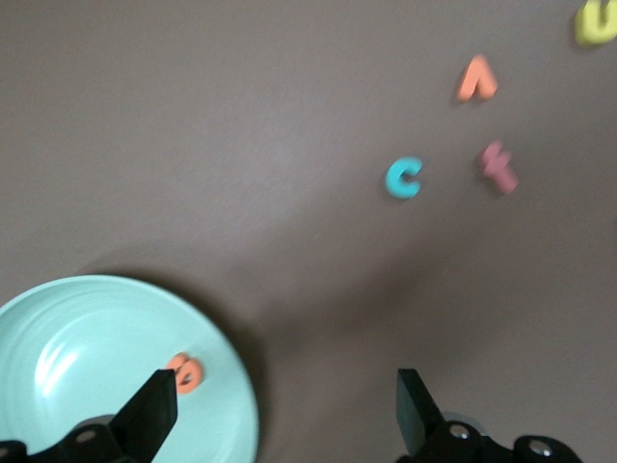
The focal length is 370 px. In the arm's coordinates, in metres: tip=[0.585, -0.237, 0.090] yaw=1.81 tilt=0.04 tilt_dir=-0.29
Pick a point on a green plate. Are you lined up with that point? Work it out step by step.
Green plate: pixel (96, 339)
Where the gripper would land: (299, 307)
Gap right in the image: about -0.140 m
Gap up in the image: about -0.018 m
Image right, in the arm's axes = (cos(yaw), sin(yaw)) = (cos(1.81), sin(1.81)) = (-0.237, 0.972)
Image up, in the arm's axes = (-sin(yaw), cos(yaw)) = (-0.972, -0.237)
Move = gap right * image right + gap up * image up = -0.140 * (-0.237, 0.972) + (-0.018) * (-0.972, -0.237) = (0.051, -0.132) m
Goal = tip + move = (0.585, -0.237) + (0.051, -0.132) = (0.636, -0.369) m
Length of the move = sqrt(0.051^2 + (-0.132)^2) = 0.142 m
Lined up (within 0.02 m)? 0.142 >= 0.02, so no
